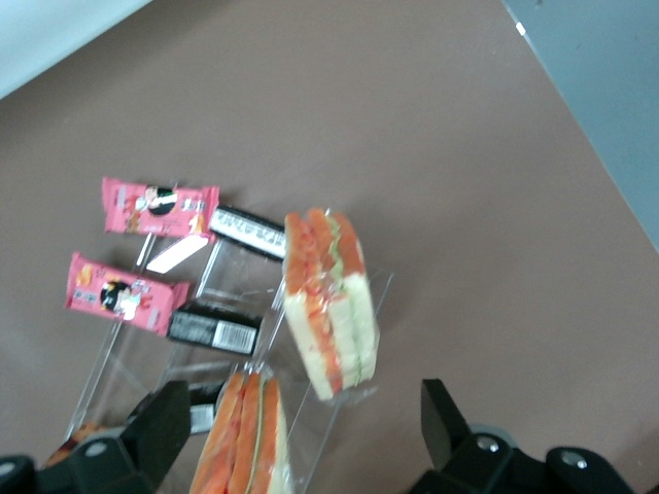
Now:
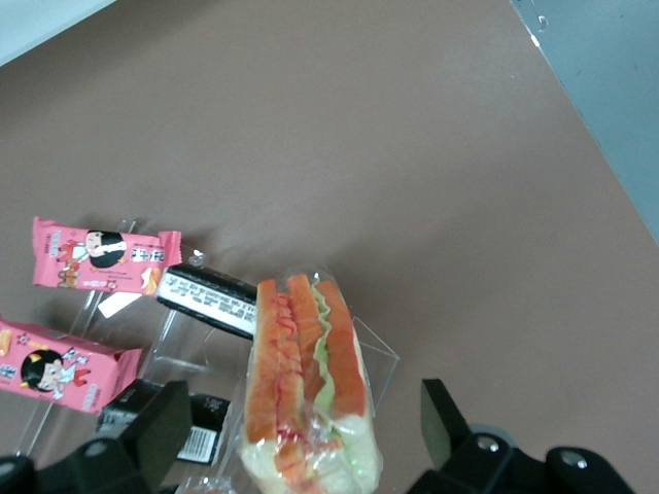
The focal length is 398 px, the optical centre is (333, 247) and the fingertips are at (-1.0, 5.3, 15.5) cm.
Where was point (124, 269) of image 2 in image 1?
[175, 217]
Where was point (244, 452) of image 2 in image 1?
[286, 302]
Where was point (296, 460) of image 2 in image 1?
[318, 309]
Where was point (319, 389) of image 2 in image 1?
[332, 266]
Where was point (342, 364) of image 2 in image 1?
[348, 254]
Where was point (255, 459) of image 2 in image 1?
[294, 305]
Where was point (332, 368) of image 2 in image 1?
[341, 256]
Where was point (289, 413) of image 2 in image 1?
[314, 279]
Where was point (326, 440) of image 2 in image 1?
[337, 294]
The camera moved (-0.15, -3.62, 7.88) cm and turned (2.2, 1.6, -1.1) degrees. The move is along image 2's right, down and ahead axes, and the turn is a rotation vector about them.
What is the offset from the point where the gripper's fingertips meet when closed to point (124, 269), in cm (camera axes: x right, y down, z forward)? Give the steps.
Same point in image 1: (175, 217)
Lens distortion: small
With the camera's turn undone = (175, 217) rotated by (-2.2, -1.6, 1.1) degrees = (163, 229)
Parallax in y = 229 − 269 = -40 px
Pixels from centre = 229 − 247 = -18 px
Depth = (focal length × move down − pixels from centre × move ahead) / parallax = (398 × (-3.62) − (-18) × 7.88) / (-40) = (-1440.76 − (-141.84)) / (-40) = -1298.92 / (-40) = 32.5 cm
Right of the camera ≈ -17.3 cm
Down from the camera ≈ 1.8 cm
Offset = (right, down, depth) − fingertips = (-17.3, 1.8, 32.5) − (-1.0, 5.3, 15.5) = (-16.3, -3.5, 17.0) cm
Would the fingertips close on that exact spot? no
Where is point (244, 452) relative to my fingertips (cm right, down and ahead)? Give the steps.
Same point in image 1: (286, 302)
Lens distortion: small
With the camera's turn undone = (286, 302) rotated by (-2.2, -1.6, 1.1) degrees = (273, 317)
Parallax in y = 317 − 452 = -135 px
Pixels from centre = 317 − 247 = 70 px
Depth = (focal length × move down − pixels from centre × move ahead) / parallax = (398 × (-3.62) − 70 × 7.88) / (-135) = (-1440.76 − 551.6) / (-135) = -1992.36 / (-135) = 14.8 cm
Right of the camera = (x − centre x) × depth / focal length = (244 − 333) × 14.8 / 398 = -3.3 cm
Down from the camera = (y − centre y) × depth / focal length = (452 − 247) × 14.8 / 398 = 7.6 cm
Offset = (right, down, depth) − fingertips = (-3.3, 7.6, 14.8) − (-1.0, 5.3, 15.5) = (-2.3, 2.3, -0.7) cm
Would the fingertips close on that exact spot? no
